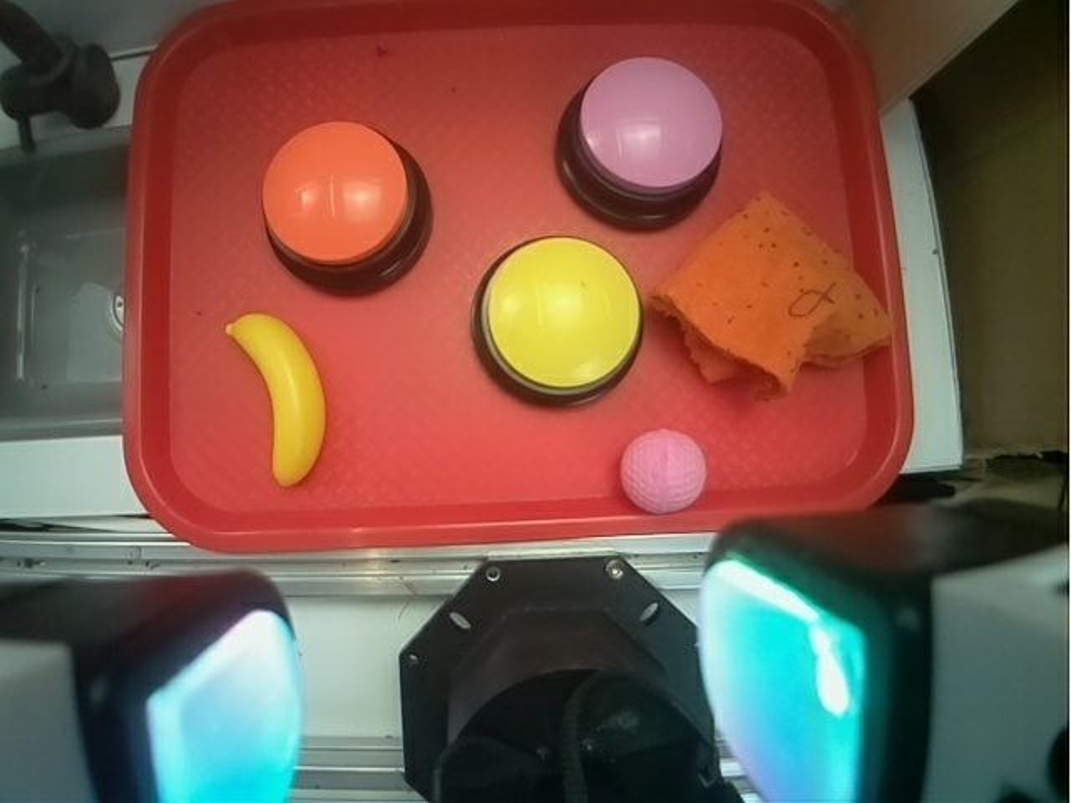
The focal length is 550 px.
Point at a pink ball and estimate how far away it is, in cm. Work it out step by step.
Location: (663, 470)
Edges: (621, 478), (706, 464)
Size in the image = sqrt((706 - 621)^2 + (478 - 464)^2) = 86 px
True size: about 4.1 cm
Distance from the camera = focal length * true size / size in the image = 550 * 4.1 / 86 = 26.2 cm
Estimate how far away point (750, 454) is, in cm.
28.5
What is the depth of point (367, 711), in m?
0.278
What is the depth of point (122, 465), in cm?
28.4
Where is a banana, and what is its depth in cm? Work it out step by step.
Location: (288, 397)
Edges: (260, 315), (311, 467)
Size in the image = sqrt((311 - 260)^2 + (467 - 315)^2) = 160 px
True size: about 8.0 cm
Distance from the camera = focal length * true size / size in the image = 550 * 8.0 / 160 = 27.5 cm
